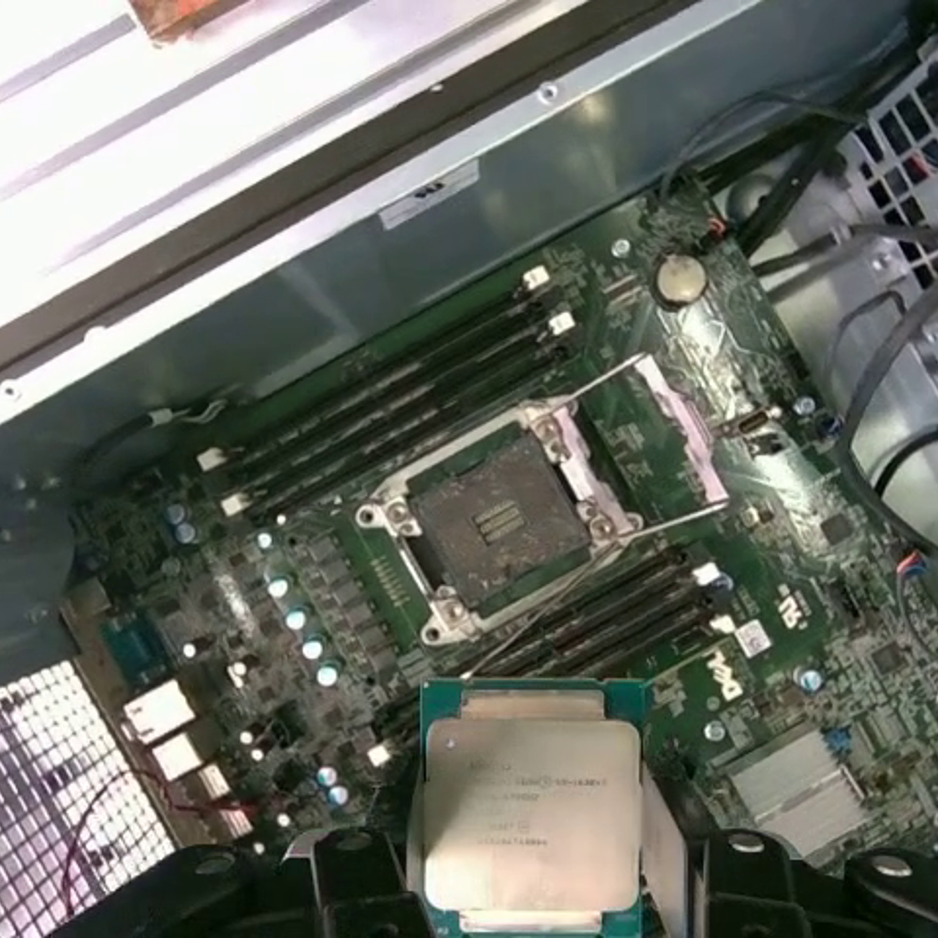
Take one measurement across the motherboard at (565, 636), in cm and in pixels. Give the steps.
Actual size: about 28.9 cm
Opposite edges: (221, 814), (849, 491)
Size in pixels = sqrt((849 - 221)^2 + (814 - 491)^2) = 706 px
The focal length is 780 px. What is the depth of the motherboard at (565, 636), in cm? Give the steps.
Depth = focal length * actual size / size in pixels = 780 * 28.9 / 706 = 31.9 cm
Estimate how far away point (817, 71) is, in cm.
29.4
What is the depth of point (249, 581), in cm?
32.3
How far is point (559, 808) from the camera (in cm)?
15.1
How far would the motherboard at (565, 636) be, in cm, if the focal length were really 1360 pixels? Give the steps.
Depth = focal length * actual size / size in pixels = 1360 * 28.9 / 706 = 55.7 cm
